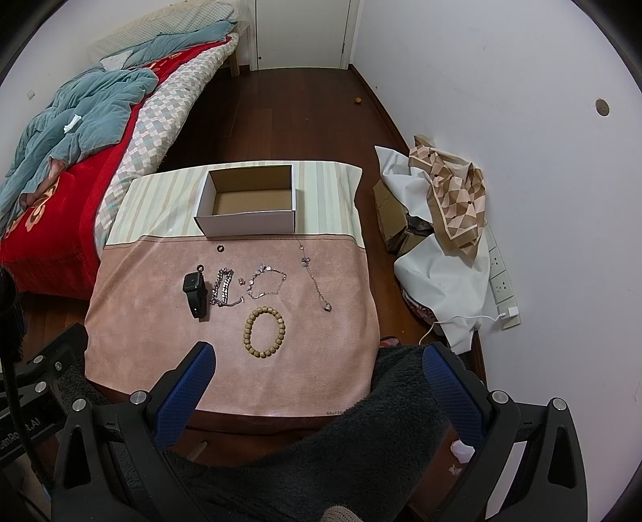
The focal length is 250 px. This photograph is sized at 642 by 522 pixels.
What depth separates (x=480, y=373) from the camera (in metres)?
0.745

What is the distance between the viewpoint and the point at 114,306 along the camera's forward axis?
0.372m

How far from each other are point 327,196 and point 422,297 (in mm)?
467

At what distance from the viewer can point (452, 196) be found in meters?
0.734

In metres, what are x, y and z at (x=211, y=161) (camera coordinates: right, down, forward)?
(-0.570, -0.590, 1.129)

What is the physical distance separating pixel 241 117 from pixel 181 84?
63.2 centimetres

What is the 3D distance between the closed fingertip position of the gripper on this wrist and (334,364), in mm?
275

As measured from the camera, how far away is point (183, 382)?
0.075 metres

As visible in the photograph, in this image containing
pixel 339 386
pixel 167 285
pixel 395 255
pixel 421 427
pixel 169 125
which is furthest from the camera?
pixel 395 255

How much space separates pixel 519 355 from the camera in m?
0.567

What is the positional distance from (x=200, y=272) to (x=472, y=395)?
0.406 m

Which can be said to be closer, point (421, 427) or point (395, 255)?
point (421, 427)

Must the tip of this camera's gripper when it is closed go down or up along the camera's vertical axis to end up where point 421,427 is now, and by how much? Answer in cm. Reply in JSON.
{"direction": "down", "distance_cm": 16.4}

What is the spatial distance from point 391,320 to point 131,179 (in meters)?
0.967

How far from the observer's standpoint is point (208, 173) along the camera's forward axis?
0.434m

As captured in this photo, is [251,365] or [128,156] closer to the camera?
[251,365]

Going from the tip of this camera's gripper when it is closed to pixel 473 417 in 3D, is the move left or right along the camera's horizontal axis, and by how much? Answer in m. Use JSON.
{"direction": "right", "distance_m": 0.050}

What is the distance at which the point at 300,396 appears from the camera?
0.355 meters

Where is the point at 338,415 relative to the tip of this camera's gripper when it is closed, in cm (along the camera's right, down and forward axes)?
(2.9, 18.8, 21.5)

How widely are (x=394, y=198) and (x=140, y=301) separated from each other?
2.810 feet

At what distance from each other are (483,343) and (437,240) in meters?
0.437

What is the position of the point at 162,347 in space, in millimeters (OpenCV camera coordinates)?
(-276, 131, 360)

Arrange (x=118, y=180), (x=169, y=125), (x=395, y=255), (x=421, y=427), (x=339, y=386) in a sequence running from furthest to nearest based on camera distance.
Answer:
(x=395, y=255), (x=169, y=125), (x=118, y=180), (x=339, y=386), (x=421, y=427)

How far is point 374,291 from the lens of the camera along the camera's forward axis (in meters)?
0.910

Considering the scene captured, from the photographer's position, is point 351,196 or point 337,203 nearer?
point 337,203

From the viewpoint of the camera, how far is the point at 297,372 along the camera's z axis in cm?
37.0

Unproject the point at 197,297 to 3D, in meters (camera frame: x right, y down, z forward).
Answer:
(-0.195, 0.039, 0.363)
